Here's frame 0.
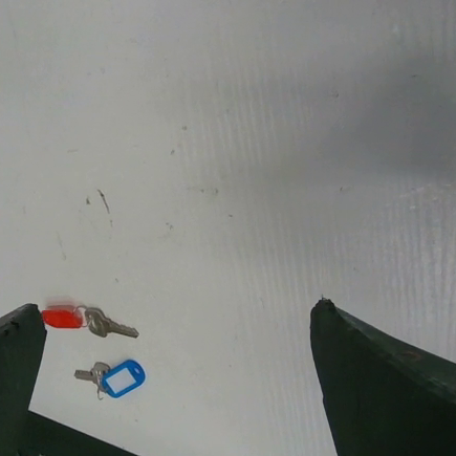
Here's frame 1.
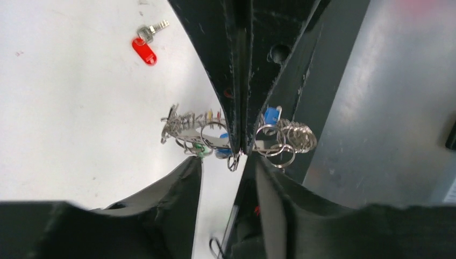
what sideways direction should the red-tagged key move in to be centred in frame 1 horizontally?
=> Right.
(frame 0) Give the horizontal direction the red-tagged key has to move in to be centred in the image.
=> Right.
